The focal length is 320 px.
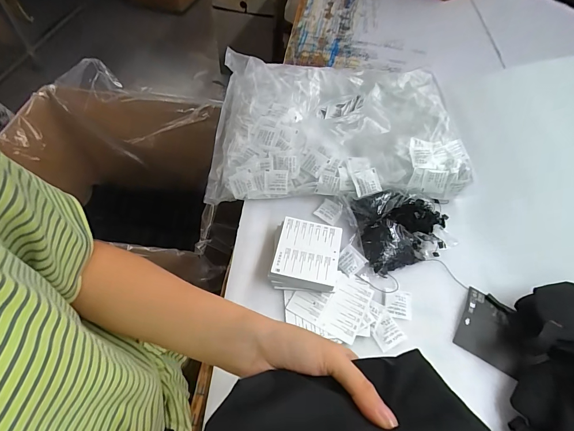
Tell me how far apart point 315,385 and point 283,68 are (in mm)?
646

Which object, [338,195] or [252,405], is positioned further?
[338,195]

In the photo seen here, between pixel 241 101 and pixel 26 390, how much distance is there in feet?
1.844

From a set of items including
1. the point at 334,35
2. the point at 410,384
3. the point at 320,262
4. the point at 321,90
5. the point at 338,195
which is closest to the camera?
the point at 410,384

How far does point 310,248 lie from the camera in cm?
47.5

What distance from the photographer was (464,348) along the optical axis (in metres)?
0.441

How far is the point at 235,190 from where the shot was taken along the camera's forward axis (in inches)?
21.68

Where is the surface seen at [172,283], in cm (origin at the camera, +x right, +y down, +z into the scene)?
(-11.4, 6.8, 31.9)

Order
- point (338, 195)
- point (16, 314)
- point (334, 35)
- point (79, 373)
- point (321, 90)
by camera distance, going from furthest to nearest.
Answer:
point (334, 35)
point (321, 90)
point (338, 195)
point (79, 373)
point (16, 314)

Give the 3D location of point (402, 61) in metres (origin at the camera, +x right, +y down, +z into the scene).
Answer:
(0.339, -0.452, 0.941)

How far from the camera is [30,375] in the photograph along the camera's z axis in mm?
177

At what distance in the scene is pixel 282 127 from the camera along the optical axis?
1.857ft

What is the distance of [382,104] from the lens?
0.658 metres

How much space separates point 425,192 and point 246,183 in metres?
0.311

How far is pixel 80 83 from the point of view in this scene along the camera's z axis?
3.037 feet

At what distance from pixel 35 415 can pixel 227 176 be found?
1.384ft

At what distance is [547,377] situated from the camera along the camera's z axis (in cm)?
39.6

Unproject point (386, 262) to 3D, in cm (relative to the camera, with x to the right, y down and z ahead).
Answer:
(15.3, 7.2, 49.2)

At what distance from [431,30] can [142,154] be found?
43.82 inches

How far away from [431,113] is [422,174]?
174 mm

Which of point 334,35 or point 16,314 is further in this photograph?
point 334,35

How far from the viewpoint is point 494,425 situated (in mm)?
386

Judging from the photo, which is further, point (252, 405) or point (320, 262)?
point (320, 262)
